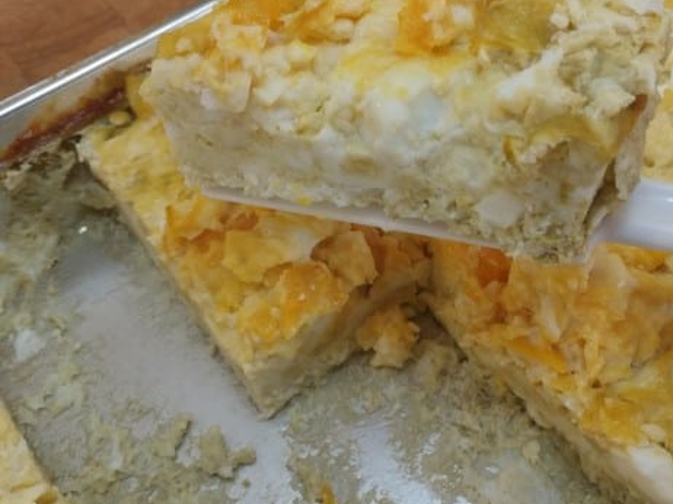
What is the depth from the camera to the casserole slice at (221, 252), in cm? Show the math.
Opposite edges: (78, 142), (416, 342)
Real span parallel to the image plane ≈ 11.5 cm
Span in the image = √((416 − 78)² + (342 − 142)²) = 393 px
Focal length ≈ 970 px
Distance = focal length × real span ÷ span in the image = 970 × 11.5 ÷ 393 = 28.4 cm
